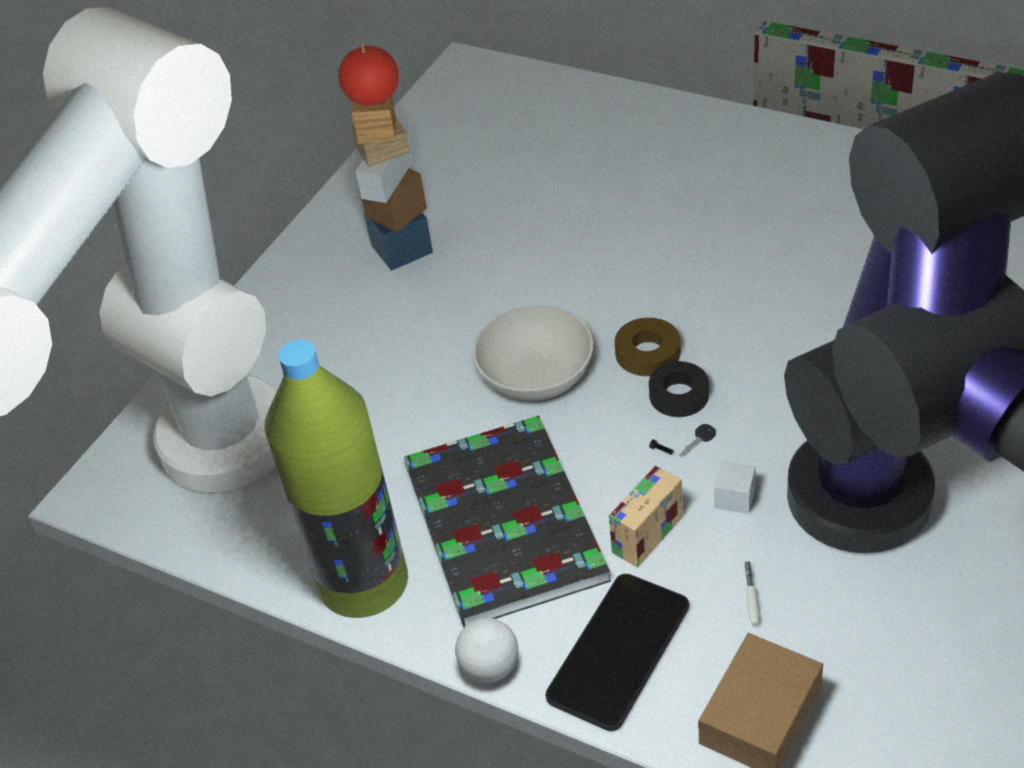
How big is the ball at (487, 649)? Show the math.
True span ≈ 5.6 cm
Opposite edges: (487, 618), (487, 682)
Apparent span = 682 - 618 = 64 px
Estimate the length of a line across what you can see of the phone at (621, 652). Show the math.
True span ≈ 7.3 cm
Opposite edges: (583, 631), (652, 670)
Apparent span = sqrt((652 - 583)^2 + (670 - 631)^2) = 79 px
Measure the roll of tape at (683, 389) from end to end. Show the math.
True span ≈ 6.0 cm
Opposite edges: (649, 389), (708, 389)
Apparent span = 708 - 649 = 59 px
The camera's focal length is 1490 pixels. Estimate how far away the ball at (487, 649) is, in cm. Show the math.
Depth = focal length * true span / apparent span = 1490 * 5.6 / 64 = 130.4 cm
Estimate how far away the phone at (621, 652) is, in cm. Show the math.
Depth = focal length * true span / apparent span = 1490 * 7.3 / 79 = 137.7 cm
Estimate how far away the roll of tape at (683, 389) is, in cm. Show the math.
Depth = focal length * true span / apparent span = 1490 * 6.0 / 59 = 151.5 cm
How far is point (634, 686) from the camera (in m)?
1.31
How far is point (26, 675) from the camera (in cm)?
249.1
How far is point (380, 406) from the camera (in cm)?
158.3
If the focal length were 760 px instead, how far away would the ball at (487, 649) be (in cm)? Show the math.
Depth = focal length * true span / apparent span = 760 * 5.6 / 64 = 66.5 cm
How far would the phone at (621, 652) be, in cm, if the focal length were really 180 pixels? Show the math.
Depth = focal length * true span / apparent span = 180 * 7.3 / 79 = 16.6 cm
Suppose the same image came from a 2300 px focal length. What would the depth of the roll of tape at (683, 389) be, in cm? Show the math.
Depth = focal length * true span / apparent span = 2300 * 6.0 / 59 = 233.9 cm
